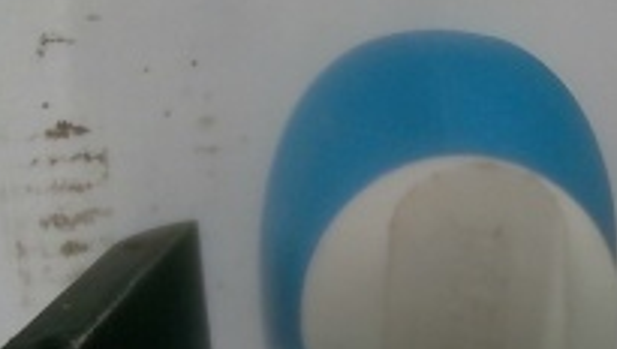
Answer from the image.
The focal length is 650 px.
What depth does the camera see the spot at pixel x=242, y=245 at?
Around 0.255 meters
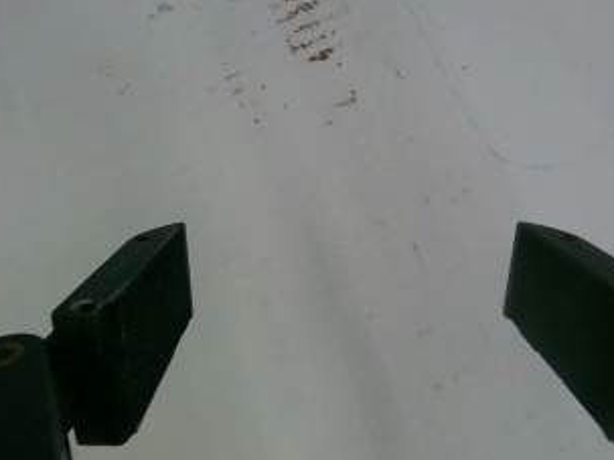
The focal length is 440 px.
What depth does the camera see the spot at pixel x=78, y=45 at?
Around 0.264 meters
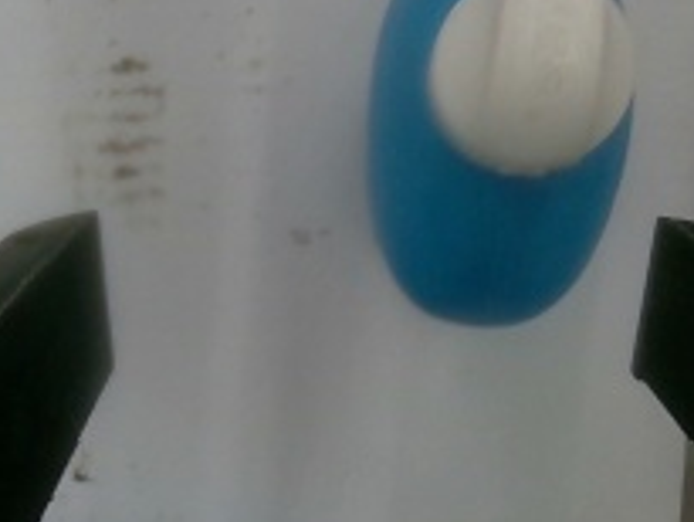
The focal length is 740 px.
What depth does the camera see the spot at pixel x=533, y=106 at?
Around 0.116 meters
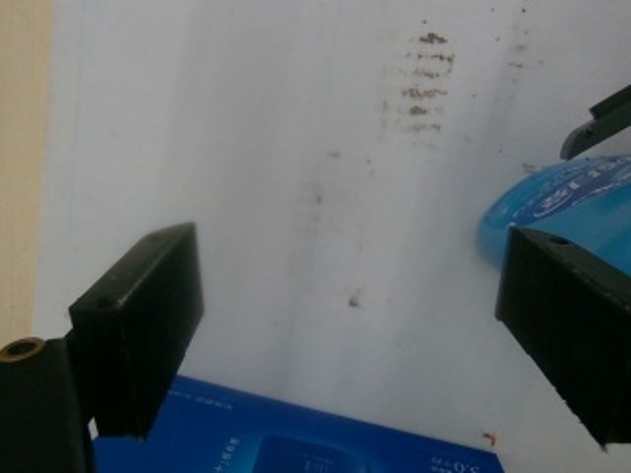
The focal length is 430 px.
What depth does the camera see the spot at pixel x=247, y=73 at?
Around 0.287 meters
